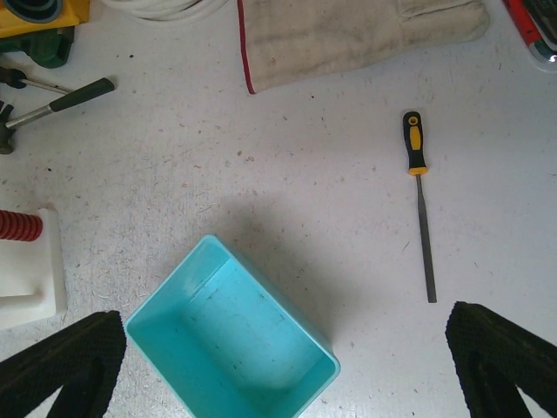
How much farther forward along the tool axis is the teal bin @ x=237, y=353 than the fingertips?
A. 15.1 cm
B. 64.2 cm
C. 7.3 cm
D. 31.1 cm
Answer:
A.
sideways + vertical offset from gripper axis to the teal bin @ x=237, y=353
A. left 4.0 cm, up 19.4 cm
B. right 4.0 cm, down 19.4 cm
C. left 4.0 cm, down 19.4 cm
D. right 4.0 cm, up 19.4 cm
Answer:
C.
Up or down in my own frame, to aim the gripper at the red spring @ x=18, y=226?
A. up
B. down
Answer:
B.
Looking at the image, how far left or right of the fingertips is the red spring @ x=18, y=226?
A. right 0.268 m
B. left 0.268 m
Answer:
B.
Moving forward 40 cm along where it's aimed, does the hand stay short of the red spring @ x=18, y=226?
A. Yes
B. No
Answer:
B.
